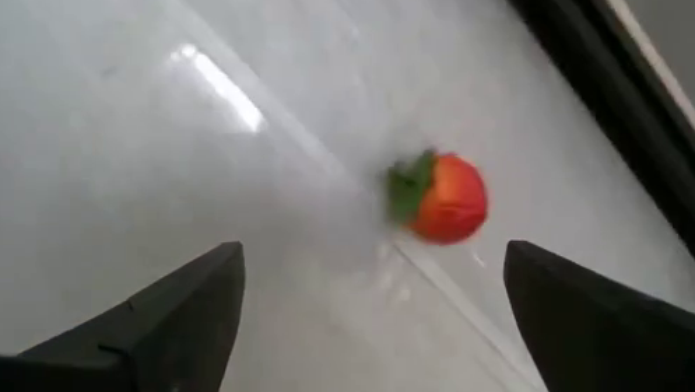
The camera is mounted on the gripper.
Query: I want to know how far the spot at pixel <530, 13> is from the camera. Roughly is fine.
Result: around 0.19 meters
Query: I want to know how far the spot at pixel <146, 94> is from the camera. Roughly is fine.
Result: around 0.16 meters
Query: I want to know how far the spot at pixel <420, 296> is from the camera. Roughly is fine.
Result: around 0.18 meters
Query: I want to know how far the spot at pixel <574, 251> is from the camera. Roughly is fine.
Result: around 0.20 meters
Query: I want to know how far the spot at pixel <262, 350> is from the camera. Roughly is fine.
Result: around 0.17 meters
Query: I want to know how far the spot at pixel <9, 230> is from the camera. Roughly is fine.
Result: around 0.15 meters
